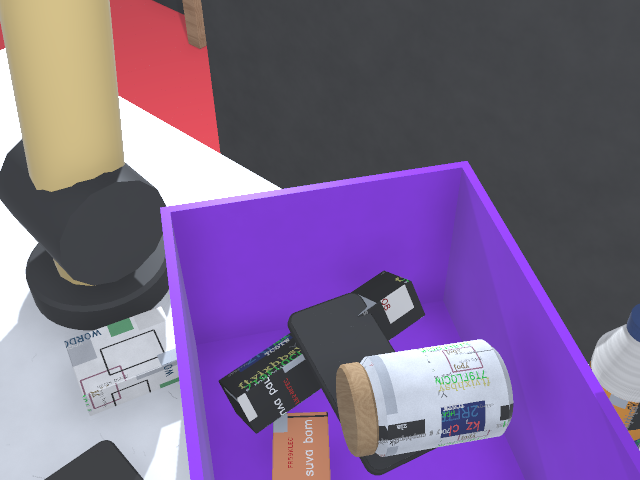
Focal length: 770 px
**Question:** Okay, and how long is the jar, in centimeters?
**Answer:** 12.2

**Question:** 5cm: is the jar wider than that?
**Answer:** yes

